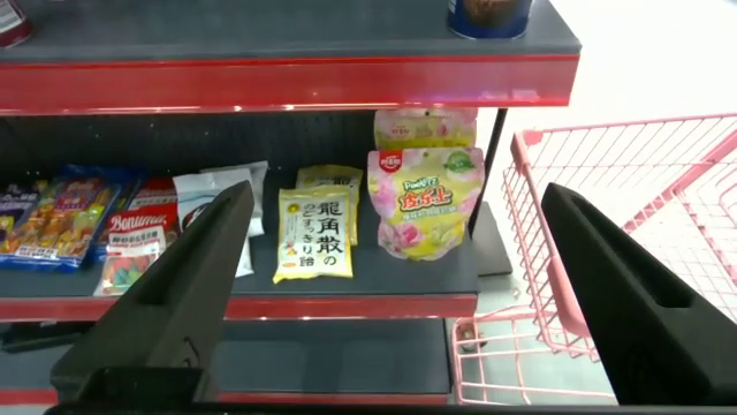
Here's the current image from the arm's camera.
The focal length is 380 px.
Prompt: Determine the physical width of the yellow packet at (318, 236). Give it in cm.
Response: About 12.7 cm across.

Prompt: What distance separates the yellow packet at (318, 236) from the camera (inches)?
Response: Roughly 26.2 in.

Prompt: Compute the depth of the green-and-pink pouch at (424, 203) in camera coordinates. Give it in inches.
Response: Somewhere near 22.9 in.

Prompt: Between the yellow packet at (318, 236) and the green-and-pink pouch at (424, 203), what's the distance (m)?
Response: approx 0.202 m

